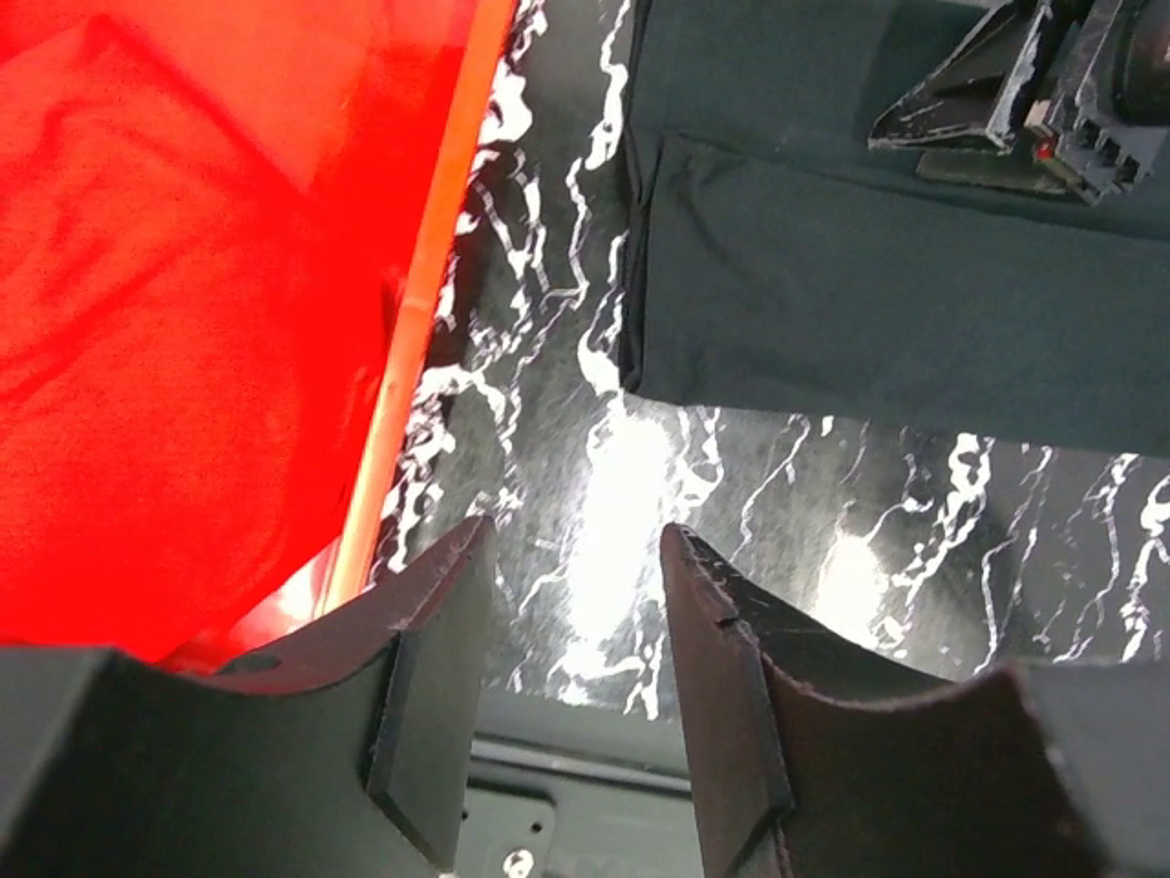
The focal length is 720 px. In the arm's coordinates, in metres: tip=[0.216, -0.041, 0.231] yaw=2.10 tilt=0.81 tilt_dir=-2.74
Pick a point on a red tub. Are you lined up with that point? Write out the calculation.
Red tub: pixel (430, 275)
Going straight down, the gripper lands at: (524, 455)
Gap right in the image ≈ -0.042 m
Gap up in the image ≈ 0.078 m
Image right, in the arm's axes = (cos(yaw), sin(yaw)) = (cos(2.10), sin(2.10)) = (-0.505, 0.863)
Image up, in the arm's axes = (-sin(yaw), cos(yaw)) = (-0.863, -0.505)
Move = gap right × image right + gap up × image up = -0.042 × (-0.505, 0.863) + 0.078 × (-0.863, -0.505) = (-0.046, -0.076) m
Target = tip + move = (0.216, -0.041) + (-0.046, -0.076) = (0.170, -0.117) m
Length of the move = √((-0.046)² + (-0.076)²) = 0.089 m
Lined up (within 0.02 m)? 0.089 ≥ 0.02, so no
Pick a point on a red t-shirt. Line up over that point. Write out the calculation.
Red t-shirt: pixel (167, 330)
Going straight down, the gripper lands at: (524, 455)
Gap right in the image ≈ -0.164 m
Gap up in the image ≈ 0.059 m
Image right, in the arm's axes = (cos(yaw), sin(yaw)) = (cos(2.10), sin(2.10)) = (-0.505, 0.863)
Image up, in the arm's axes = (-sin(yaw), cos(yaw)) = (-0.863, -0.505)
Move = gap right × image right + gap up × image up = -0.164 × (-0.505, 0.863) + 0.059 × (-0.863, -0.505) = (0.032, -0.171) m
Target = tip + move = (0.216, -0.041) + (0.032, -0.171) = (0.248, -0.212) m
Length of the move = √(0.032² + (-0.171)²) = 0.174 m
Lined up before the move (within 0.02 m)? 0.174 ≥ 0.02, so no
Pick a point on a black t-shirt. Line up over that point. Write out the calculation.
Black t-shirt: pixel (878, 330)
Going straight down, the gripper lands at: (524, 455)
Gap right in the image ≈ 0.191 m
Gap up in the image ≈ 0.070 m
Image right, in the arm's axes = (cos(yaw), sin(yaw)) = (cos(2.10), sin(2.10)) = (-0.505, 0.863)
Image up, in the arm's axes = (-sin(yaw), cos(yaw)) = (-0.863, -0.505)
Move = gap right × image right + gap up × image up = 0.191 × (-0.505, 0.863) + 0.070 × (-0.863, -0.505) = (-0.157, 0.129) m
Target = tip + move = (0.216, -0.041) + (-0.157, 0.129) = (0.059, 0.088) m
Length of the move = √((-0.157)² + 0.129²) = 0.203 m
Lined up before the move (within 0.02 m)? 0.203 ≥ 0.02, so no
